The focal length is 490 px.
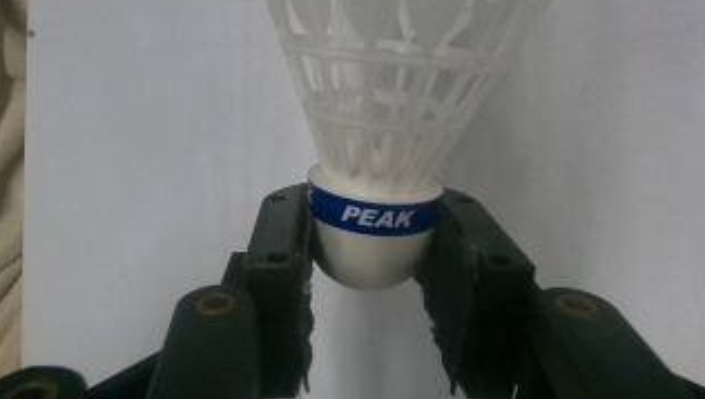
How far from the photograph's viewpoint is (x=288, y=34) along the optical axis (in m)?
0.06

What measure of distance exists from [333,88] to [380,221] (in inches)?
0.81

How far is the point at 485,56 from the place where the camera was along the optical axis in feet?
0.20

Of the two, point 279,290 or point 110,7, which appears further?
point 110,7

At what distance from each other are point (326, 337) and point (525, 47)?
0.12 meters

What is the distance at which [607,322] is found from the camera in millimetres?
65

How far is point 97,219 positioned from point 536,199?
0.504ft

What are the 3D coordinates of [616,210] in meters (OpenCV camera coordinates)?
(0.095, 0.004, 0.181)

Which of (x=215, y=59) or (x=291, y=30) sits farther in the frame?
(x=215, y=59)

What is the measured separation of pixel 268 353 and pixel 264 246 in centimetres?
1.6

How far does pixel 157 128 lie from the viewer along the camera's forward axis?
163mm

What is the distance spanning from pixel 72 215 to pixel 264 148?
0.07 meters

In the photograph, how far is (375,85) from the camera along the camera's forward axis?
62mm

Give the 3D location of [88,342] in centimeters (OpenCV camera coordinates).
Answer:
(-8.9, 4.8, 15.7)

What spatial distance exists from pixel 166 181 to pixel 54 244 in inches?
1.69

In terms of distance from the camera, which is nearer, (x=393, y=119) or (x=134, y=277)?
(x=393, y=119)

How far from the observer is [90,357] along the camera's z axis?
0.514 ft

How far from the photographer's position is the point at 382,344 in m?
0.17

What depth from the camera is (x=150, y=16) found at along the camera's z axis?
0.16 metres

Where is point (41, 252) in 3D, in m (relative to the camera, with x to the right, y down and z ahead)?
(-0.105, 0.018, 0.156)

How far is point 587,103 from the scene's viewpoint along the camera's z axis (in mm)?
181
